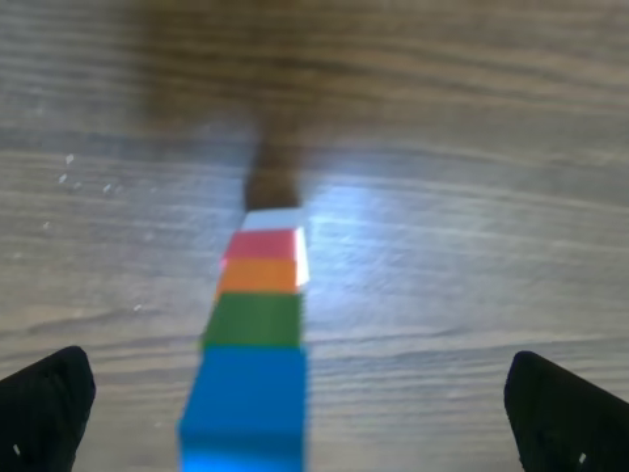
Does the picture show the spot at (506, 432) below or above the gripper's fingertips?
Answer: In the picture, the spot at (506, 432) is below the gripper's fingertips.
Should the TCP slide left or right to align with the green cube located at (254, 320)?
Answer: Confirmed: left.
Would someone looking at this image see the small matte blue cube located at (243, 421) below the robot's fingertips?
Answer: Yes.
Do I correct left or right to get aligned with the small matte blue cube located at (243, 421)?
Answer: Left, no doubt.
